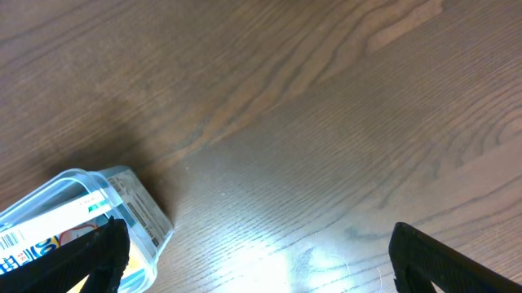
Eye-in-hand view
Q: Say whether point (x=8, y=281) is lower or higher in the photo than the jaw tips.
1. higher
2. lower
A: 2.
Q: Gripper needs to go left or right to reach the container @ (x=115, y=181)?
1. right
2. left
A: 2.
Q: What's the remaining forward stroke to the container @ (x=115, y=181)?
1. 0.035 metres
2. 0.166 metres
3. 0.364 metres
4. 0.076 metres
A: 2.
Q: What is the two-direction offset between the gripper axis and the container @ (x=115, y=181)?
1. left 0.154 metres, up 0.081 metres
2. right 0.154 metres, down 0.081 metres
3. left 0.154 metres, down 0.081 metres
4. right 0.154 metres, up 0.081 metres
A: 3.
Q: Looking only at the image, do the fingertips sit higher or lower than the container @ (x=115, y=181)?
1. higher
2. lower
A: 2.
